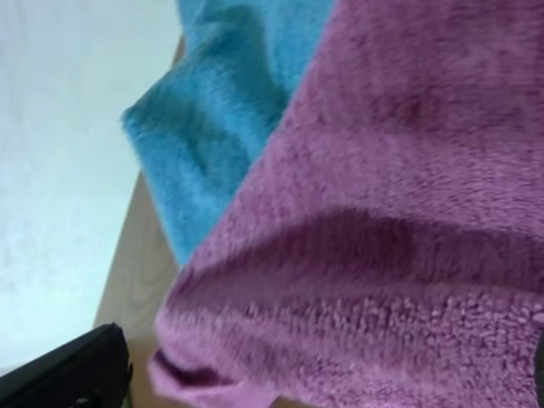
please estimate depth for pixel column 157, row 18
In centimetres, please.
~35.7 cm
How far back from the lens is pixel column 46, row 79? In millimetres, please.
~415 mm
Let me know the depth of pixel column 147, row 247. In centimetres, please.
~48.7 cm
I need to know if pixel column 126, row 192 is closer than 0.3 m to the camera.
no
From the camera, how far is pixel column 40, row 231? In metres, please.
~0.653 m
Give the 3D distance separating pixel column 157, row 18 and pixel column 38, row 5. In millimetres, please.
~89 mm
